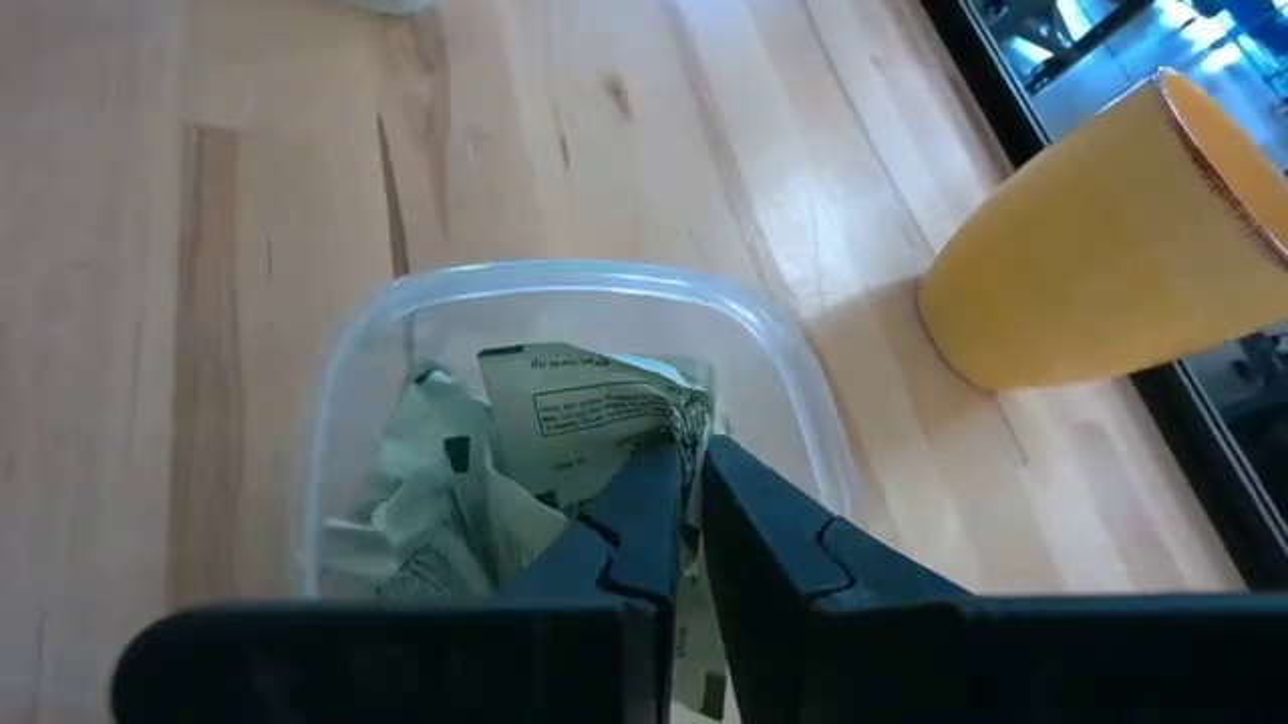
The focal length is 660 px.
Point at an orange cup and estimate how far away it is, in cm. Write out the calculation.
Position in the image: (1111, 268)
Edges: (1038, 155), (1175, 356)
Size in pixels = sqrt((1175 - 1038)^2 + (356 - 155)^2) = 243 px
Physical size ≈ 7.9 cm
Depth = focal length * physical size / size in pixels = 660 * 7.9 / 243 = 21.5 cm
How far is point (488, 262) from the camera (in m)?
0.174
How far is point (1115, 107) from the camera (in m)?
0.204
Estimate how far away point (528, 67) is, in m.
0.217
